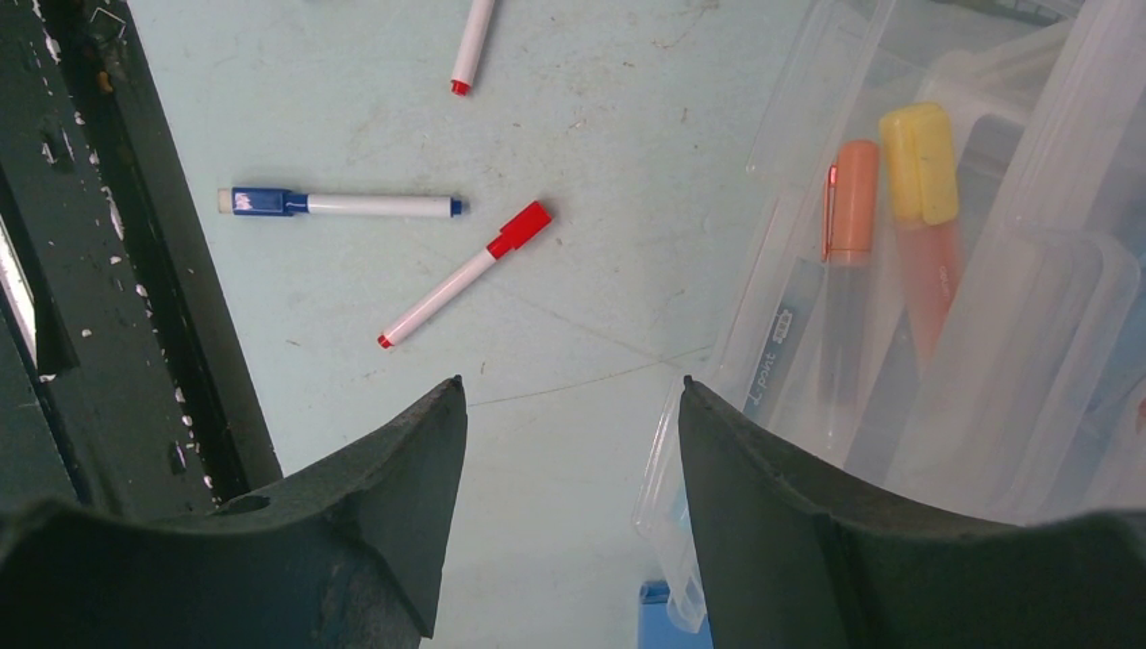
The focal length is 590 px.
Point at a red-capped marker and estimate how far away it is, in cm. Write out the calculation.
Pixel: (531, 222)
Edge pixels: (381, 345), (544, 210)
Span in the image = √((544 − 381)² + (345 − 210)²) = 212 px
Physical span ≈ 10.5 cm
Distance = focal length × physical span ÷ span in the image = 590 × 10.5 ÷ 212 = 29.2 cm
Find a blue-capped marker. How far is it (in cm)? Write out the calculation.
Pixel: (249, 202)
Edge pixels: (219, 200), (462, 209)
Span in the image = √((462 − 219)² + (209 − 200)²) = 243 px
Physical span ≈ 11.2 cm
Distance = focal length × physical span ÷ span in the image = 590 × 11.2 ÷ 243 = 27.2 cm
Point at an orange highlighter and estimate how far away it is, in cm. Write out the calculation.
Pixel: (916, 125)
Edge pixels: (897, 239), (959, 230)
Span in the image = √((959 − 897)² + (239 − 230)²) = 63 px
Physical span ≈ 2.4 cm
Distance = focal length × physical span ÷ span in the image = 590 × 2.4 ÷ 63 = 22.5 cm
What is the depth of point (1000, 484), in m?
0.167
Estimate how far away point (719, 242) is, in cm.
30.7
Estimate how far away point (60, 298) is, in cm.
27.4
